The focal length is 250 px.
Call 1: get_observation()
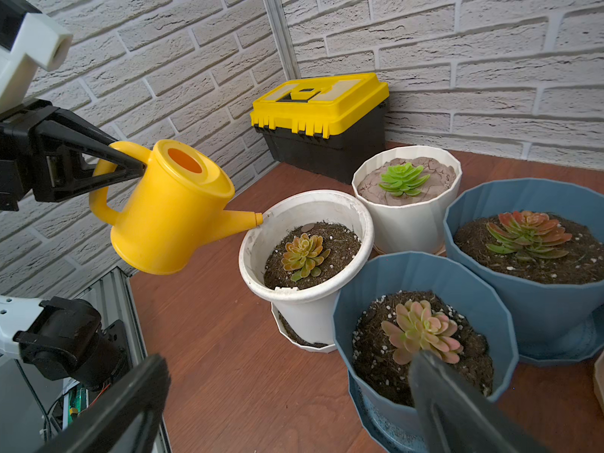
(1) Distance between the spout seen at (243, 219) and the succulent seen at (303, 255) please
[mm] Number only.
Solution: 90
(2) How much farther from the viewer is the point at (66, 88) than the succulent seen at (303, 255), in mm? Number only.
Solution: 185
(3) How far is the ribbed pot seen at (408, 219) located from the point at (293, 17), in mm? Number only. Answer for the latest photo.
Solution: 632
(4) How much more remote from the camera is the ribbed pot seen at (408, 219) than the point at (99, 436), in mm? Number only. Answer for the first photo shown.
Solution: 272
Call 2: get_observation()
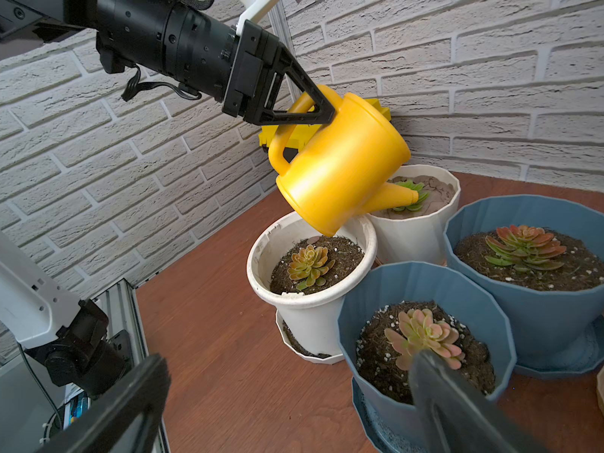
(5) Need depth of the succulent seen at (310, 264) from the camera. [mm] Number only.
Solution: 341
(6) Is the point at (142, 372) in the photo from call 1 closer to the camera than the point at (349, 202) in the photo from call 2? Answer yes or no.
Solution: Yes
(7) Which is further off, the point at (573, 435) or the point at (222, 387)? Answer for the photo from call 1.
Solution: point at (222, 387)
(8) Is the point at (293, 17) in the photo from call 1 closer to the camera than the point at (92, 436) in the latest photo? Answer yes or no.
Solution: No
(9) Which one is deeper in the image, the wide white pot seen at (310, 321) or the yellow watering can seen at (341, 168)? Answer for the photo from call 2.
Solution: wide white pot
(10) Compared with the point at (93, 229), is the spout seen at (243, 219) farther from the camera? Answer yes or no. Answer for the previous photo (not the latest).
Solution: No
